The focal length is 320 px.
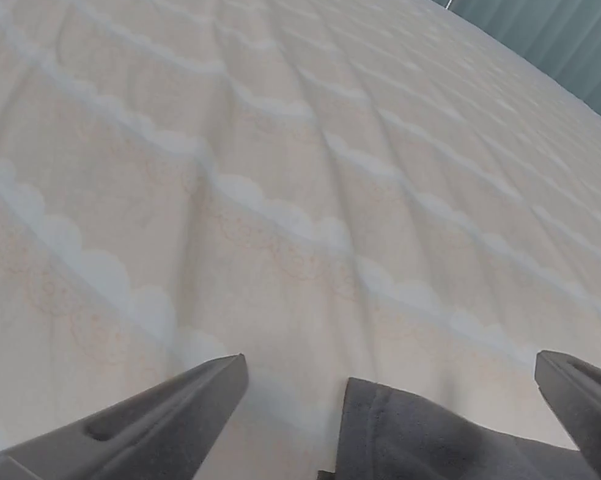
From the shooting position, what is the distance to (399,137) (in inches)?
9.42

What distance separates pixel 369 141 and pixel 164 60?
0.171 m

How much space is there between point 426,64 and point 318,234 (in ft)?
1.161

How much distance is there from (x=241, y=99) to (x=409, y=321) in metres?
0.179

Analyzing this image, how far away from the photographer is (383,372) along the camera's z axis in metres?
0.131

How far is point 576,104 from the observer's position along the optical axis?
0.684 meters

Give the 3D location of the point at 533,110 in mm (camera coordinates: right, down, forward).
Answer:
(399, -228, 428)

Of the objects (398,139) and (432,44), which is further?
(432,44)

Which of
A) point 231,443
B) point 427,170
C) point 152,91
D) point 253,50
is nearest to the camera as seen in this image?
point 231,443

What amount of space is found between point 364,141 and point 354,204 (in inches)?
2.54

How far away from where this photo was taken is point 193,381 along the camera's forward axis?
8.5 cm

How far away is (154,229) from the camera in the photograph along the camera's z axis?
0.143 meters

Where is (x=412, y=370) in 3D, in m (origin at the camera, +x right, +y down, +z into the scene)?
(0.048, 0.061, 0.134)

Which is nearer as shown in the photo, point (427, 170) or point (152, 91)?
point (152, 91)

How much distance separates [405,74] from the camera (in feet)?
1.063

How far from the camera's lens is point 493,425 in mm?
123

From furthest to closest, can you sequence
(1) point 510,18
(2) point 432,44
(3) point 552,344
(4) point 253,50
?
(1) point 510,18, (2) point 432,44, (4) point 253,50, (3) point 552,344

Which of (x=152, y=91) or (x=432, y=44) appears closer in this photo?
(x=152, y=91)

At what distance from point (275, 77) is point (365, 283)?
18.0cm

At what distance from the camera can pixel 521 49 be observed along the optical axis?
1.002 m

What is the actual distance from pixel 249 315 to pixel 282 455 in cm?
5.5

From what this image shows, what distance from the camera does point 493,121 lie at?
330 mm

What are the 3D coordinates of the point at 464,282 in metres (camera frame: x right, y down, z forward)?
(0.094, 0.027, 0.170)
